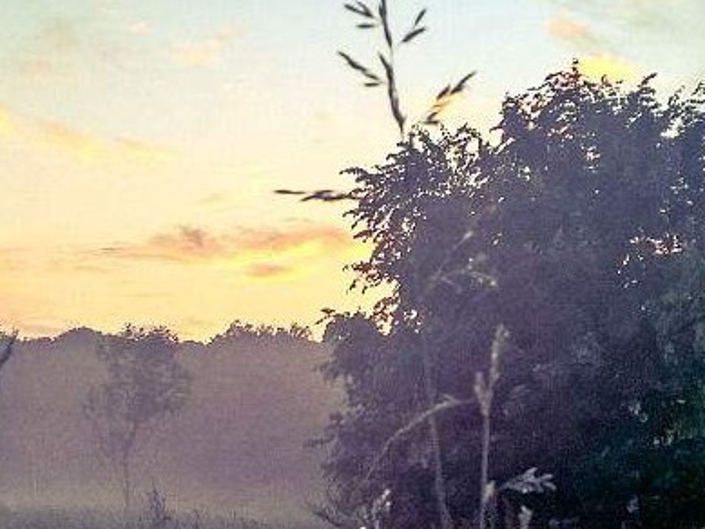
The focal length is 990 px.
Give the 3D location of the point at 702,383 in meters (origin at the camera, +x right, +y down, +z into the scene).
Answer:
(5.07, 1.74, 14.37)

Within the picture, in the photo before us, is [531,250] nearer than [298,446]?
Yes

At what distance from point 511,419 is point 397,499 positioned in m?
2.84

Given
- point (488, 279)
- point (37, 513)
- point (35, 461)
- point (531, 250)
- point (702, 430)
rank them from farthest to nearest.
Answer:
point (35, 461) > point (37, 513) > point (531, 250) > point (702, 430) > point (488, 279)

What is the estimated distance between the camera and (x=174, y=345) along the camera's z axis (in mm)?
47510

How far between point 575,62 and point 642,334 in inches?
199

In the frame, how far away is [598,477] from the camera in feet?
51.3

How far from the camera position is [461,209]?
57.0 feet

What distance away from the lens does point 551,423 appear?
54.9 ft

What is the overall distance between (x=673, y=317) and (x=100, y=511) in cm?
1959

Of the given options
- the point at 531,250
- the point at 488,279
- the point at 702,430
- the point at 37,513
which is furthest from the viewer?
the point at 37,513

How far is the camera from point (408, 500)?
58.5 feet

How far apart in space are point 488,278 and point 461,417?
16.0 meters

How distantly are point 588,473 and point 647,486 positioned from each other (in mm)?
966

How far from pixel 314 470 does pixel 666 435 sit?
51572 millimetres

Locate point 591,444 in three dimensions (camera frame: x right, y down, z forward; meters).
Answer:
(4.01, 3.04, 16.49)

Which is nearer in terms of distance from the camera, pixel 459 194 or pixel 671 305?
pixel 671 305

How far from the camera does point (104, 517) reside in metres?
25.6

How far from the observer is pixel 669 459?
600 inches

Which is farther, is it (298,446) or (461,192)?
(298,446)

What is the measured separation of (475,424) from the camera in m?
17.0

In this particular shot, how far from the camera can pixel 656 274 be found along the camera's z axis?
1686 centimetres

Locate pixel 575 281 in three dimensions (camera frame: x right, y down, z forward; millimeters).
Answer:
(3771, 315, 16866)
